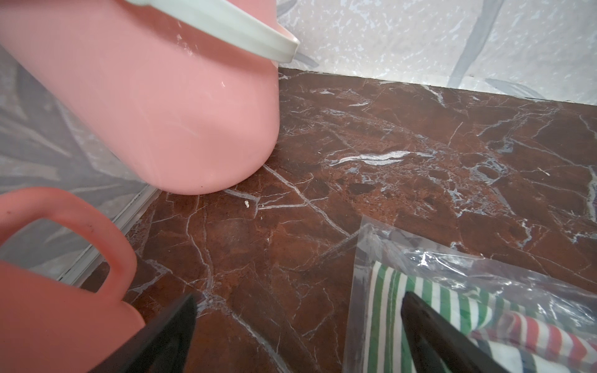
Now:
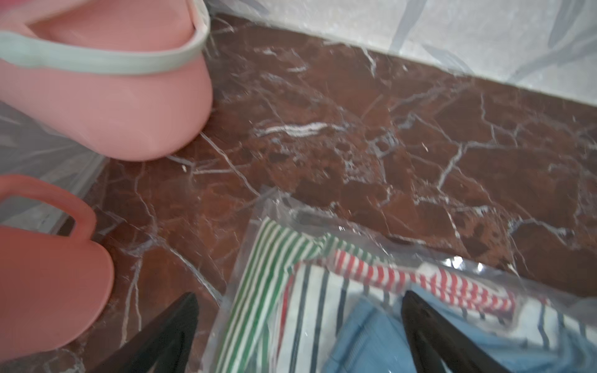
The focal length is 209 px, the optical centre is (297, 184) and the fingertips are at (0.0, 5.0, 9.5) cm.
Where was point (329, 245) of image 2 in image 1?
[498, 308]
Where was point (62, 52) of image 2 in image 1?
out of view
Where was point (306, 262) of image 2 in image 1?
[477, 335]
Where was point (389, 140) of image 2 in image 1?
[493, 165]
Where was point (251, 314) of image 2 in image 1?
out of view
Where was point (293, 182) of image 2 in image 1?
[389, 217]
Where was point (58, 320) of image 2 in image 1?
out of view
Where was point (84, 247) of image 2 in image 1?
[113, 309]
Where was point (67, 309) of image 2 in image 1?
out of view
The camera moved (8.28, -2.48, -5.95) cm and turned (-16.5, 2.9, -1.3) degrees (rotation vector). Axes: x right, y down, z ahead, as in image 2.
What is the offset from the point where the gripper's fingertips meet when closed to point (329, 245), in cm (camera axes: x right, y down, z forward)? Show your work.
Match in image 1: (498, 308)
Lens distortion: small
Corrected for the turn = (498, 308) rotated by (16.5, -2.9, 1.3) degrees = (456, 237)
Parallax in x = 456 − 329 = 127 px
Pixels from centre = 456 − 297 = 159 px
Depth = (focal length × move right − pixels from centre × move ahead) / parallax = (209 × 8.28 − 159 × (-5.95)) / 127 = (1730.52 − (-946.05)) / 127 = 2676.57 / 127 = 21.1 cm
Right of the camera ≈ 3.3 cm
Down from the camera ≈ 5.7 cm
From the fingertips = (right, down, depth) − fingertips = (3.3, 5.7, 21.1) − (0.0, 5.0, 9.5) = (3.3, 0.7, 11.6) cm
Would closing now pinch that exact spot? no
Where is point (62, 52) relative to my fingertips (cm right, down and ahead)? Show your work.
Match in image 1: out of view, so can't triangulate
Estimated depth ≈ 11.4 cm
Right of the camera ≈ -12.8 cm
Down from the camera ≈ -6.8 cm
From the fingertips = (right, down, depth) − fingertips = (-12.8, -6.8, 11.4) − (0.0, 5.0, 9.5) = (-12.8, -11.8, 1.9) cm
Would closing now pinch that exact spot? no
